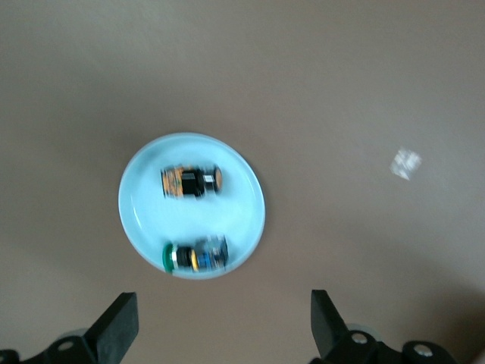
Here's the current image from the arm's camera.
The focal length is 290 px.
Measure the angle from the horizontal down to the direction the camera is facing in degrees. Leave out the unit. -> 77
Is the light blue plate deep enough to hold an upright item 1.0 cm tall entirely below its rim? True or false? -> True
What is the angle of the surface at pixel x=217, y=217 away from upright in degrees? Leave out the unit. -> 89
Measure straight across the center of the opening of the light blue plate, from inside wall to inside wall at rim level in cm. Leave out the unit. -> 17.9
